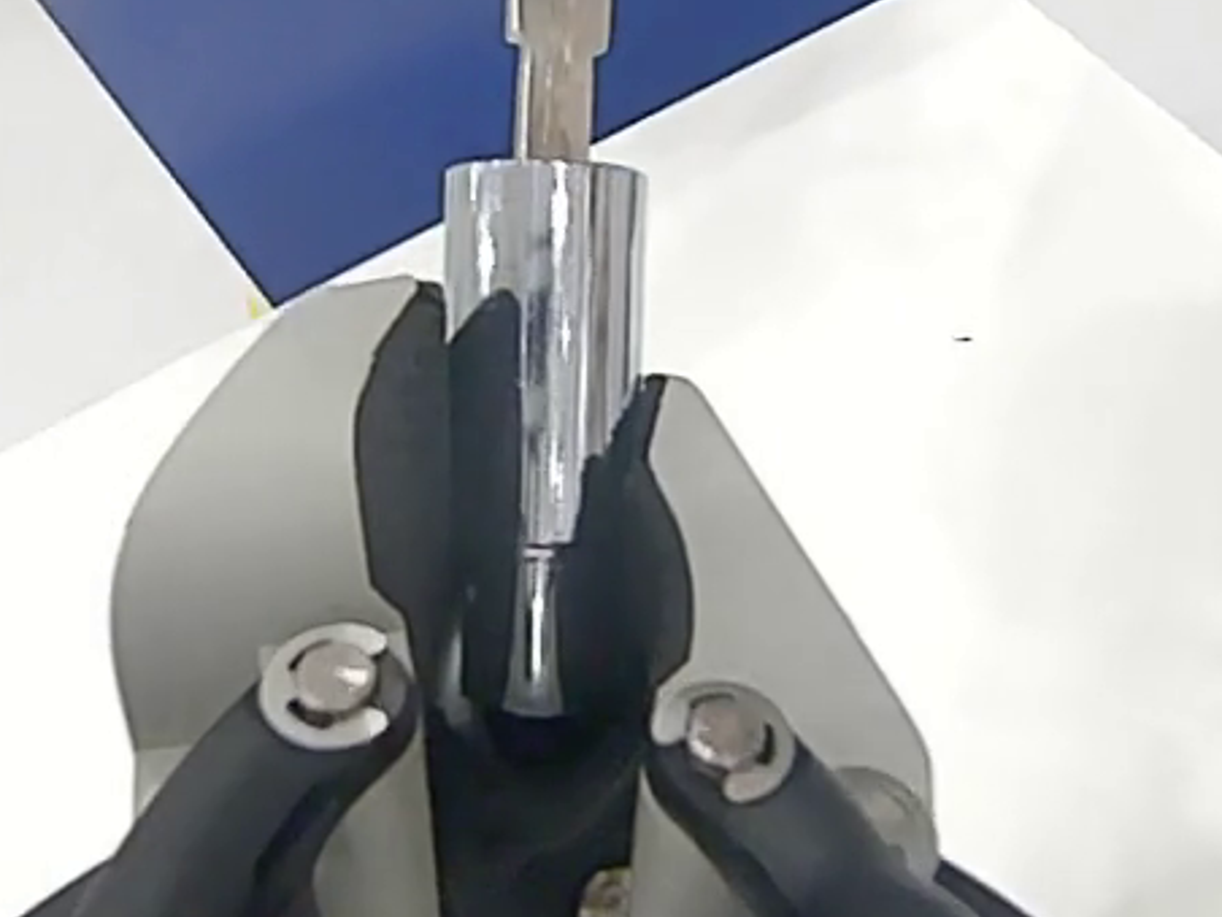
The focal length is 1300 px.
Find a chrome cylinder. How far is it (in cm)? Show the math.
Position in the image: (542, 231)
Edge pixels: (543, 160), (543, 715)
Span in the image = 715 - 160 = 555 px
Actual span ≈ 5.1 cm
Distance = focal length × actual span / span in the image = 1300 × 5.1 / 555 = 11.9 cm
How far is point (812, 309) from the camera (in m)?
0.505
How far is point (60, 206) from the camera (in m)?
2.159
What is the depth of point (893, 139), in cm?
54.9
